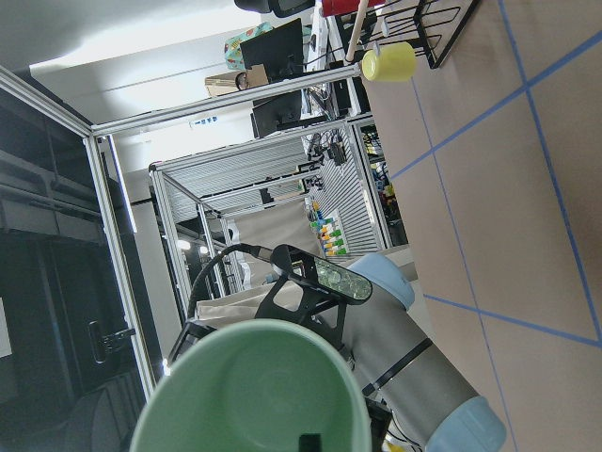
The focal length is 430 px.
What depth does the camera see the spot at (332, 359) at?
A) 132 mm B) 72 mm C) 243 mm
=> A
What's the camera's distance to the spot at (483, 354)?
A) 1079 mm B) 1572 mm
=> A
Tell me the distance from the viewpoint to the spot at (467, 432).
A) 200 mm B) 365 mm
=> B
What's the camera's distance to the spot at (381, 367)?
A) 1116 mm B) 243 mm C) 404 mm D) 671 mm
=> C
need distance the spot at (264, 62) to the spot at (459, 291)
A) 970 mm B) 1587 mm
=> B
